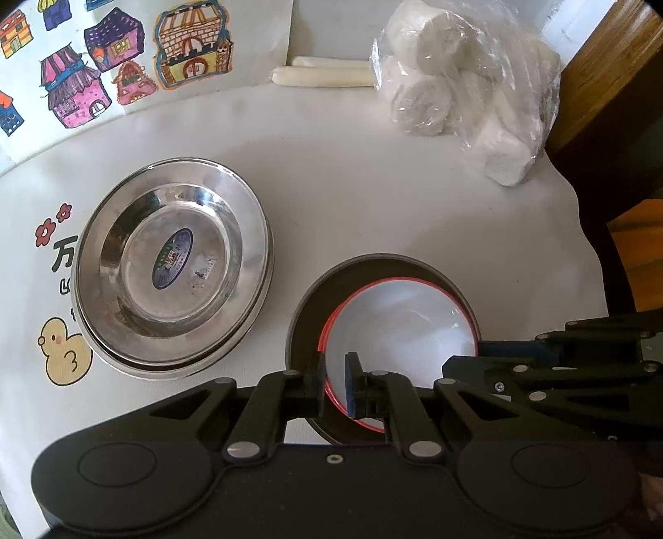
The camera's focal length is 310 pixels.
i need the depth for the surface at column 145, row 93 242 millimeters
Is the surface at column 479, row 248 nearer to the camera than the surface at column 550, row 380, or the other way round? The surface at column 550, row 380
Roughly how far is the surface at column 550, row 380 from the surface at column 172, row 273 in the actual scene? 242 millimeters
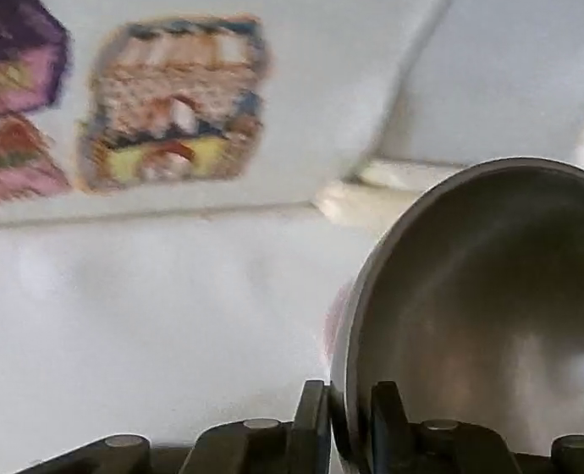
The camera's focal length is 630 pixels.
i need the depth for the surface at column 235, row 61 252 millimeters
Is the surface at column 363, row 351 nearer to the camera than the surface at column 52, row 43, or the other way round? The surface at column 363, row 351
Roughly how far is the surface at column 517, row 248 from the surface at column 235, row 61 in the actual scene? 142 millimeters
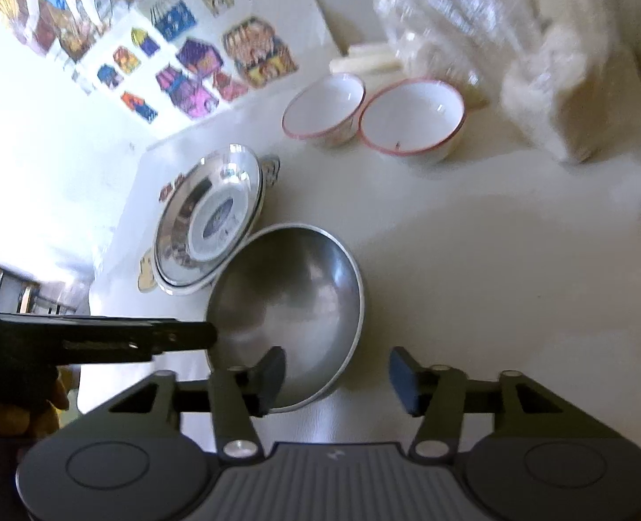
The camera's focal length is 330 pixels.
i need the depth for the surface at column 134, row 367 334 millimeters
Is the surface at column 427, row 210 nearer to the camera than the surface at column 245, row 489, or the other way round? The surface at column 245, row 489
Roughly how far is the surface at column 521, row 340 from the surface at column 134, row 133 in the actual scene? 650 millimeters
